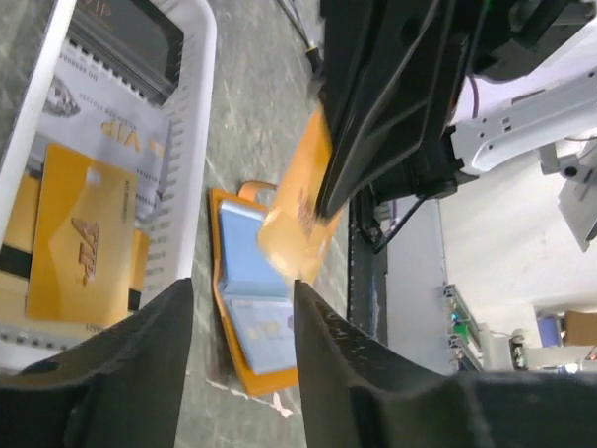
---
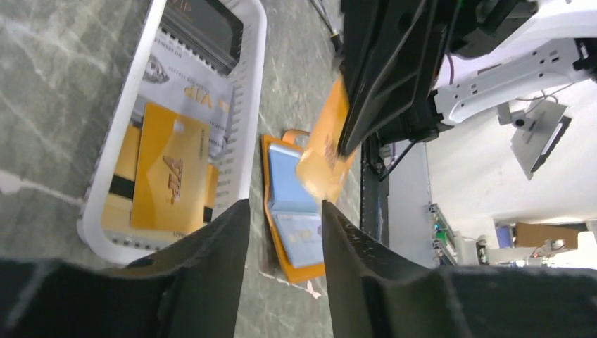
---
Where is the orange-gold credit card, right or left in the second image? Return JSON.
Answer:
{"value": "left"}
